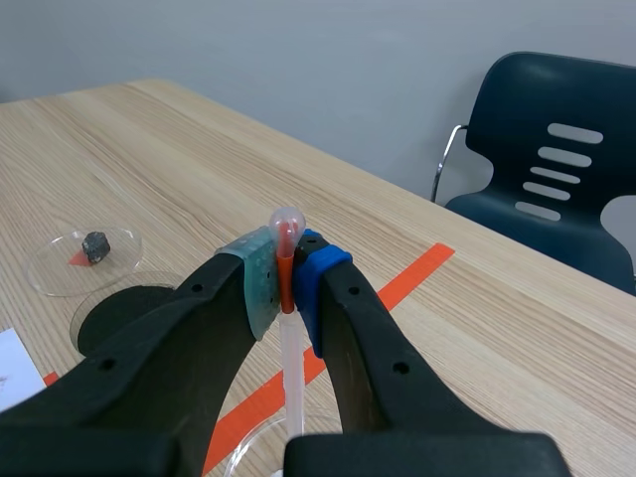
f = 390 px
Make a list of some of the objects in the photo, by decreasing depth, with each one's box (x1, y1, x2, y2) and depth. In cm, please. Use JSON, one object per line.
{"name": "dark blue plastic chair", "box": [432, 53, 636, 294], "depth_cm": 81.8}
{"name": "dark gray rock", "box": [81, 232, 110, 263], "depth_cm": 32.6}
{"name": "clear petri dish", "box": [25, 227, 142, 296], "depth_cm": 32.5}
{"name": "clear petri dish", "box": [70, 271, 184, 356], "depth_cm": 31.1}
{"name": "black round disc", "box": [78, 285, 174, 356], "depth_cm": 29.4}
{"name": "white paper", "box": [0, 329, 45, 411], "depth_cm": 24.6}
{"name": "orange tape strip", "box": [204, 243, 454, 474], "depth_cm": 23.1}
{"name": "clear petri dish", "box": [224, 408, 342, 477], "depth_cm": 22.1}

